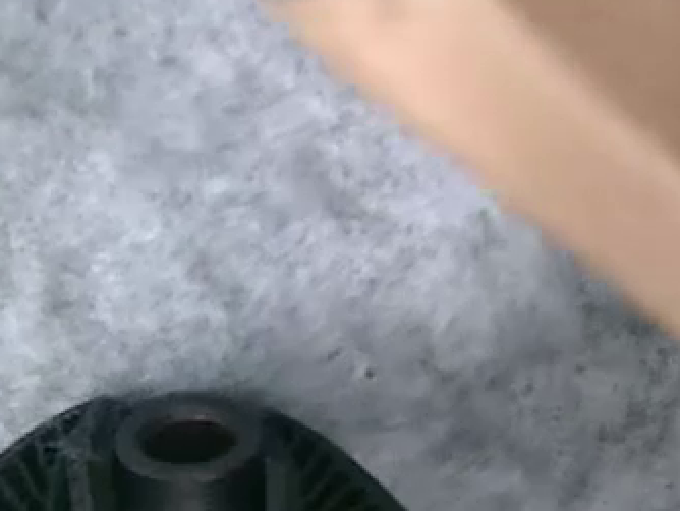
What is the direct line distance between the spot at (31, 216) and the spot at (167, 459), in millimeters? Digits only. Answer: 35
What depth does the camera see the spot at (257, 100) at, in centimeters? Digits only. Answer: 11
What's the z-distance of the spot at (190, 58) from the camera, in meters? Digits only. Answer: 0.10
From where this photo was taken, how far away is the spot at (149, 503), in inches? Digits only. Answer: 4
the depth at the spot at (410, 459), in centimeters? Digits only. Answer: 13
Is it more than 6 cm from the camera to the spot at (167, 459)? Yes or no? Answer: yes
